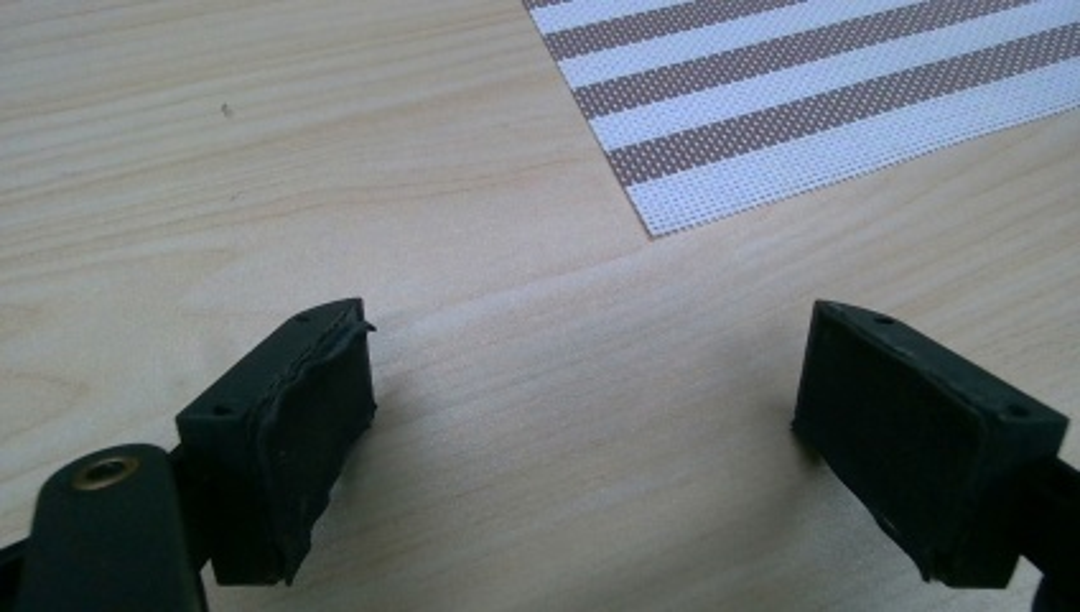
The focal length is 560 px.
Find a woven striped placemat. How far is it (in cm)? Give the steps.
Position in the image: (755, 98)
Opposite edges: (589, 117), (1035, 117)
Size in pixels = 1035 − 589 = 446 px
Real size ≈ 11.2 cm
Depth = focal length × real size ÷ size in pixels = 560 × 11.2 ÷ 446 = 14.1 cm
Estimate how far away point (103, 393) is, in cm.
10.5
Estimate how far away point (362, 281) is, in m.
0.116
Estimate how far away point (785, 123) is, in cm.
13.6
